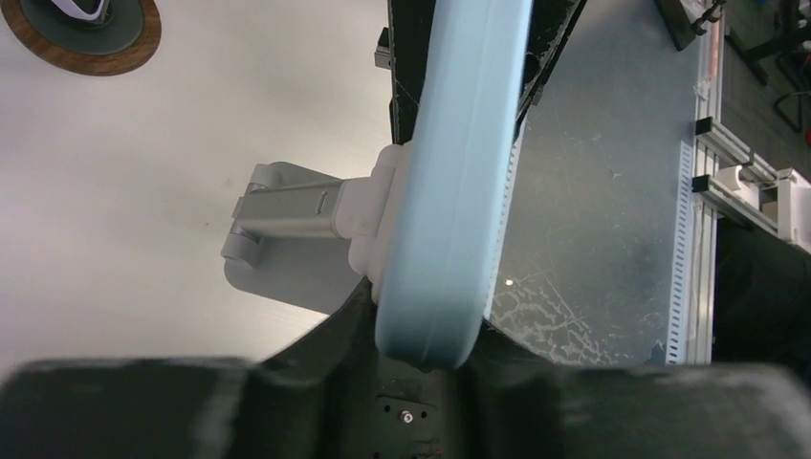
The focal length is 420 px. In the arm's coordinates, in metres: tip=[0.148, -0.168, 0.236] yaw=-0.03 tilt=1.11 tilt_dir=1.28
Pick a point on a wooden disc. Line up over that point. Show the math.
Wooden disc: at (111, 64)
Spot straight below the gripper: (285, 291)
Error right in the image ≈ -0.135 m
Error up in the image ≈ 0.167 m
Image right, in the arm's axes = (cos(yaw), sin(yaw)) = (cos(-0.03), sin(-0.03)) = (1.000, -0.030)
Image up, in the arm's axes = (-sin(yaw), cos(yaw)) = (0.030, 1.000)
Move = error right · image right + error up · image up = -0.135 · (1.000, -0.030) + 0.167 · (0.030, 1.000) = (-0.130, 0.171) m
Target = tip + move = (0.148, -0.168) + (-0.130, 0.171) = (0.018, 0.003) m
Distance to move = √((-0.130)² + 0.171²) = 0.215 m
Lined up to begin with (within 0.02 m)? 0.215 ≥ 0.02, so no
